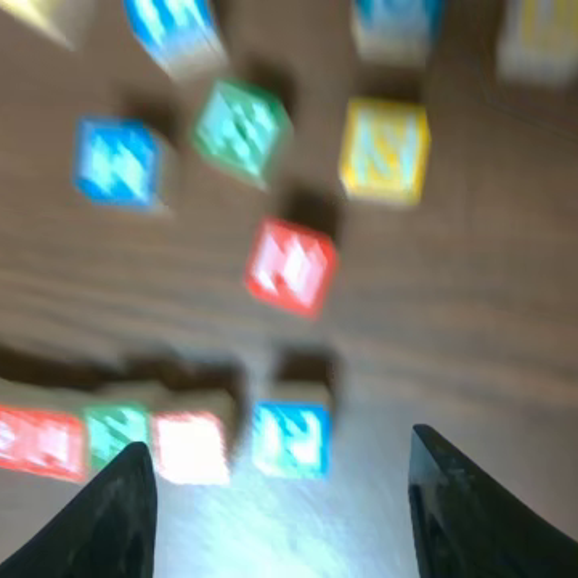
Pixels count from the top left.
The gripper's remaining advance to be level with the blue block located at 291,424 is 102 millimetres.
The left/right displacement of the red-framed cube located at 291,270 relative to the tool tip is 9 millimetres right.
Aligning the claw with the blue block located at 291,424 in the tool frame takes 10 millimetres right and 72 millimetres down.
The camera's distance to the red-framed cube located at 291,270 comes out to 212 millimetres.
